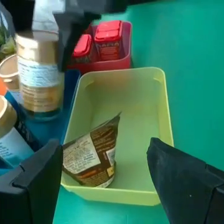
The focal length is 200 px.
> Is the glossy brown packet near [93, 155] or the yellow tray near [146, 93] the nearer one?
the glossy brown packet
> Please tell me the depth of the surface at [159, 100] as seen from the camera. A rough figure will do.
336 millimetres
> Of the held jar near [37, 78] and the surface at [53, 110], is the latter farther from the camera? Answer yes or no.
yes
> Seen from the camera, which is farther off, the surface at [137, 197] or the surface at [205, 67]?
the surface at [205, 67]
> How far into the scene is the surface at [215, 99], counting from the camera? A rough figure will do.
362 millimetres
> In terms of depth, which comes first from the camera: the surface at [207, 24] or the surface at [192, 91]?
the surface at [192, 91]
